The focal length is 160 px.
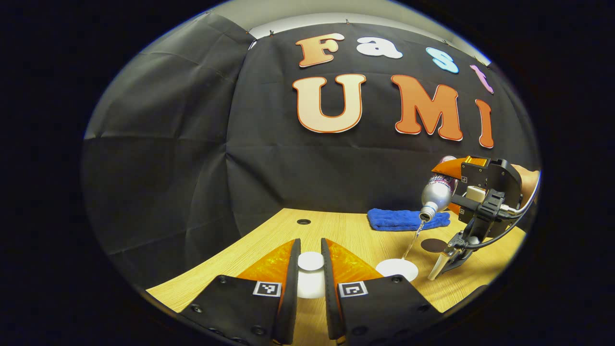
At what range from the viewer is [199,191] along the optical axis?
48.1 centimetres

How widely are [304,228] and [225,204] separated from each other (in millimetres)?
392

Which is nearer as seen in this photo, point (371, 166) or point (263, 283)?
point (263, 283)

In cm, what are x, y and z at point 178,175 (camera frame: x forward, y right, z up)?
(38.3, -43.7, 0.2)

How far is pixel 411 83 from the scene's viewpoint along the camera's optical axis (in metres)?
0.45

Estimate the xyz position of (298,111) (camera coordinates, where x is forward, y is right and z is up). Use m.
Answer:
(0.634, -0.042, 0.325)

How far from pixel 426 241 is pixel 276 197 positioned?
68.5 cm

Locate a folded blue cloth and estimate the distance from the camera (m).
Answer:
(408,219), 0.490 m

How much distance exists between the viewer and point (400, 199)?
59.6 cm

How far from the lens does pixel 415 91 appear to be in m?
0.45

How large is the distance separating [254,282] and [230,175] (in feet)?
2.31

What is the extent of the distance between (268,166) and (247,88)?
48.7 cm

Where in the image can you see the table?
[346, 230]

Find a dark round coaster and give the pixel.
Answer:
[434,244]

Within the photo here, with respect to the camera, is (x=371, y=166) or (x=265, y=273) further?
(x=371, y=166)

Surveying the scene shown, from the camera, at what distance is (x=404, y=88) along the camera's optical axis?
46.6cm

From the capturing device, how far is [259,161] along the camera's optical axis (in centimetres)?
68.3

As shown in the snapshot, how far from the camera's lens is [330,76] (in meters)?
0.56

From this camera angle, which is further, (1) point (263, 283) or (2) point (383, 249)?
(2) point (383, 249)

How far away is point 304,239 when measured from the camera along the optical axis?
0.45 metres

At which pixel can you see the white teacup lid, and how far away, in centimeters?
(311, 261), 10.1 centimeters

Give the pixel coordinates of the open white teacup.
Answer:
[397, 268]

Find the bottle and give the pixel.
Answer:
[436, 195]
